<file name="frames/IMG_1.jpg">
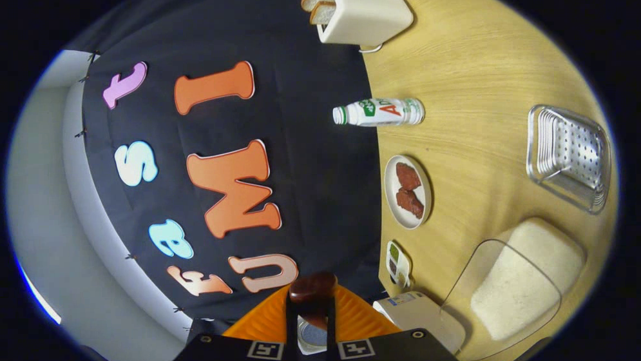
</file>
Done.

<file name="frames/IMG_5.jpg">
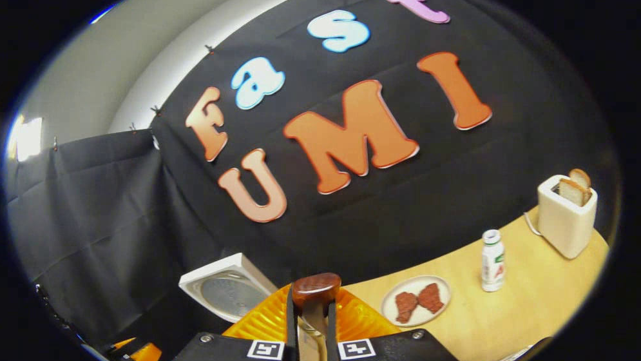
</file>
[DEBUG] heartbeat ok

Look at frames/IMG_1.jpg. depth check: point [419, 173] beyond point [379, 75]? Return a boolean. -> False
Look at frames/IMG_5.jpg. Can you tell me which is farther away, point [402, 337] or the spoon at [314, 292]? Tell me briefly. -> The farther one is the spoon at [314, 292].
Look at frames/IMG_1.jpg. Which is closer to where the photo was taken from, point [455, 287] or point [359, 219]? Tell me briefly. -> Closer: point [455, 287]
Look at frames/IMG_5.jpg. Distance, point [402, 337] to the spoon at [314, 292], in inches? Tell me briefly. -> My estimate is 2.3 inches.
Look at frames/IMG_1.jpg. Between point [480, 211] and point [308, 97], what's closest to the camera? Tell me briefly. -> Going with point [480, 211].
